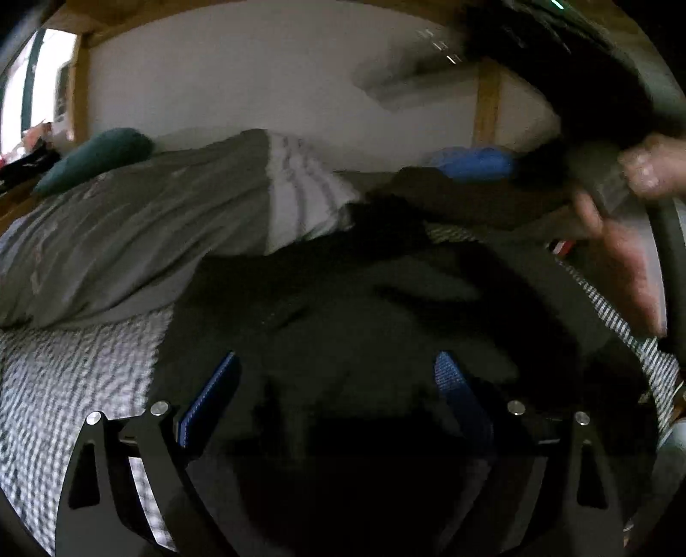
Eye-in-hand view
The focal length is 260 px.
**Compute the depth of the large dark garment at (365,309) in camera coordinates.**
Roughly 25.7 centimetres.

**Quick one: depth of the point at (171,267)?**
Roughly 34.3 centimetres.

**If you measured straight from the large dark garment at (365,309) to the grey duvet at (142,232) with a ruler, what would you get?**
Roughly 34.0 centimetres.

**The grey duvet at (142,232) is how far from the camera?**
Roughly 31.2 centimetres.

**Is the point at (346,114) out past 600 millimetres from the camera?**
Yes.

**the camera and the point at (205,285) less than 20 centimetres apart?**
No.

